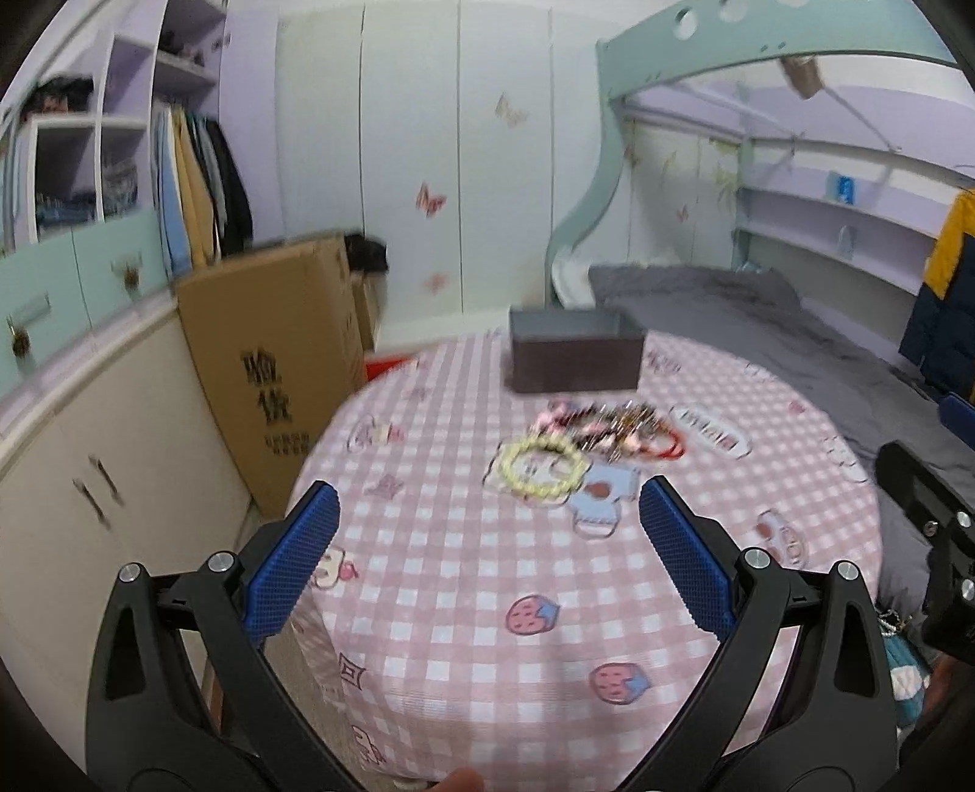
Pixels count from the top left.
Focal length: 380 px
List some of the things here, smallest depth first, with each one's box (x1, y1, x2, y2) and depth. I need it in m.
red bracelet: [640, 428, 685, 461]; 0.304 m
yellow beaded bracelet: [499, 435, 589, 500]; 0.321 m
dark brown open box: [509, 308, 645, 394]; 0.373 m
large cardboard box: [176, 236, 365, 518]; 0.819 m
hanging clothes: [204, 119, 253, 255]; 1.090 m
large cardboard box: [351, 272, 385, 352]; 1.268 m

